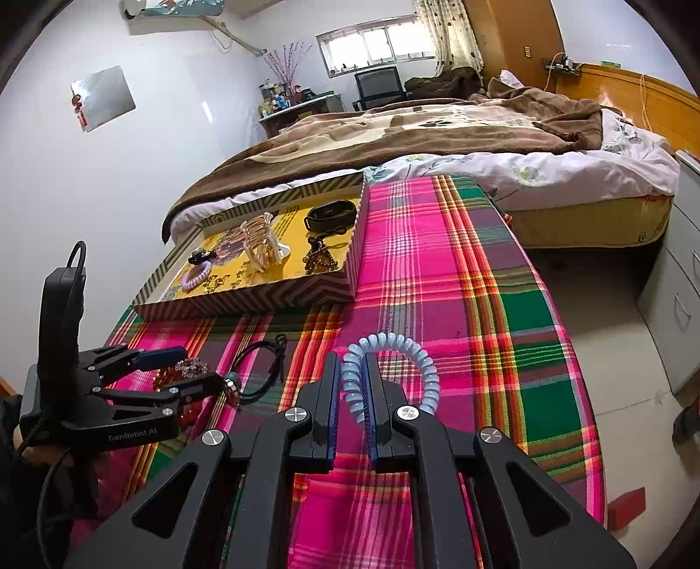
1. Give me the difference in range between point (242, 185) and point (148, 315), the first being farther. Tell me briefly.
by 18 inches
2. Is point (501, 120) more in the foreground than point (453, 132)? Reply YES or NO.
NO
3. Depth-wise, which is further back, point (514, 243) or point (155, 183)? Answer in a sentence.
Point (155, 183) is deeper.
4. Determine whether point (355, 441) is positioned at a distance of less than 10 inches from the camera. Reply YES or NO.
YES
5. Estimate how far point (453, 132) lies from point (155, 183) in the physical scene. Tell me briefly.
roughly 64 inches
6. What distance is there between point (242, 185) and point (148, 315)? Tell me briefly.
Around 24 inches, point to point.
